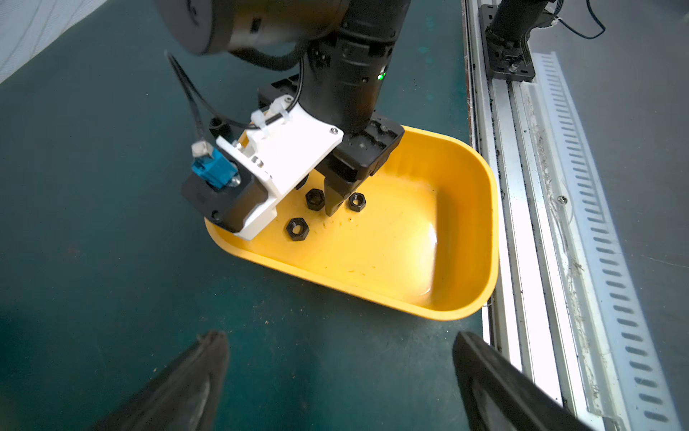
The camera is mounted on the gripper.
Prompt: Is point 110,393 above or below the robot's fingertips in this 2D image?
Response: below

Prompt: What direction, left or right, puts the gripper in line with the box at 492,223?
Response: right

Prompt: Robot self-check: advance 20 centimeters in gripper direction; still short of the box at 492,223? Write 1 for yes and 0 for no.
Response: 0

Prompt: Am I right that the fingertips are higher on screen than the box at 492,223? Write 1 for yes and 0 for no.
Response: 0

